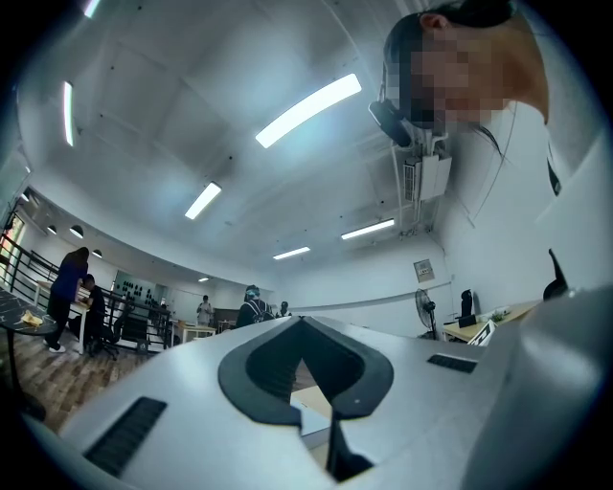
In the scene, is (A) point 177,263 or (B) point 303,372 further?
(A) point 177,263

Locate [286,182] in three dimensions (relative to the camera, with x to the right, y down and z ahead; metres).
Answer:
(-0.357, -1.219, 2.678)

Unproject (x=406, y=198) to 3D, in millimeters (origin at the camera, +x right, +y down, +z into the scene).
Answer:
(1947, -886, 2373)

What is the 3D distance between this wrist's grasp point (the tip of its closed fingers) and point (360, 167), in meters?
2.918

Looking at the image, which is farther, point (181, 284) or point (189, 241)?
point (181, 284)

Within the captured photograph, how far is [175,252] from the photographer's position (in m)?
2.911

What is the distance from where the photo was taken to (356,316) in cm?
386.7

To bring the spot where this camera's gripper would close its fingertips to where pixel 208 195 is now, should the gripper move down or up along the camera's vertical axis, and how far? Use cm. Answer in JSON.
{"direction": "up", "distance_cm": 82.6}

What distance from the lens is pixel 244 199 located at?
122.95 inches

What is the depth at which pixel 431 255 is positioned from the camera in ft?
10.462

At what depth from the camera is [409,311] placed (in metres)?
3.116

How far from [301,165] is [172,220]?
3497 mm

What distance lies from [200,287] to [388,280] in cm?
802.7

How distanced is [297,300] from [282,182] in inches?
159.10

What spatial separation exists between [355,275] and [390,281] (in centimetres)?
102.8

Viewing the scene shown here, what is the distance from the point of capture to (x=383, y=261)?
3893mm

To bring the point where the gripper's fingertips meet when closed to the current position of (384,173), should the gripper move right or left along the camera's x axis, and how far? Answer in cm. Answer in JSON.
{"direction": "right", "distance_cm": 155.4}

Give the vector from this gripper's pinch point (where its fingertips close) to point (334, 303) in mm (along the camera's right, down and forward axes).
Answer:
(923, 1818, 4193)

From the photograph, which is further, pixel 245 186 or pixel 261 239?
pixel 261 239

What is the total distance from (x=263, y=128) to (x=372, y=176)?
7.160ft

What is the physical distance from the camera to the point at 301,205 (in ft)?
10.647

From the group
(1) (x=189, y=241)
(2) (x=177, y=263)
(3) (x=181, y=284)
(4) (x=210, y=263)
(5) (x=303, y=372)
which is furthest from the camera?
(3) (x=181, y=284)

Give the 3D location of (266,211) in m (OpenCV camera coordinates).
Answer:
(-0.910, -0.798, 3.313)

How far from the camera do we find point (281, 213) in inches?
136.33

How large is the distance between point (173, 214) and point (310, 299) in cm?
486.7

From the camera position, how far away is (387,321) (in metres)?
3.347

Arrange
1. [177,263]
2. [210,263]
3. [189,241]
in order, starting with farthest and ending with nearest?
[210,263]
[189,241]
[177,263]
